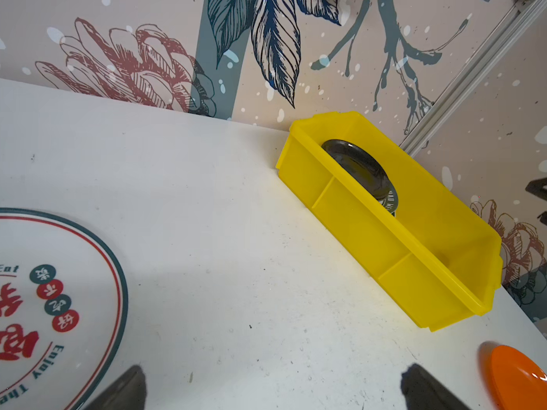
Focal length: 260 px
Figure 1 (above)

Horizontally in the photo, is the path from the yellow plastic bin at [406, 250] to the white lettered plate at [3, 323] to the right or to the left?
left
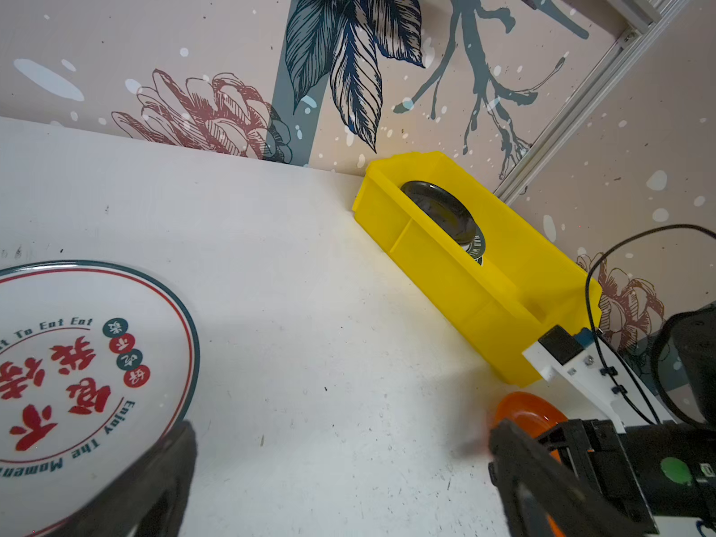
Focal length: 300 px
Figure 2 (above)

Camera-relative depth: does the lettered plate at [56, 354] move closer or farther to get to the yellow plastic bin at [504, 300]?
farther
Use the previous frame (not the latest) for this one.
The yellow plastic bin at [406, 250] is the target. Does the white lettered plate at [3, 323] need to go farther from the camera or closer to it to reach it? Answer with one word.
farther
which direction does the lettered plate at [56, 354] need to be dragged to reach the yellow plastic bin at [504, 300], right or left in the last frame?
right
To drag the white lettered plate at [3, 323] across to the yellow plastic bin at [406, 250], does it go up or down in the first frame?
up
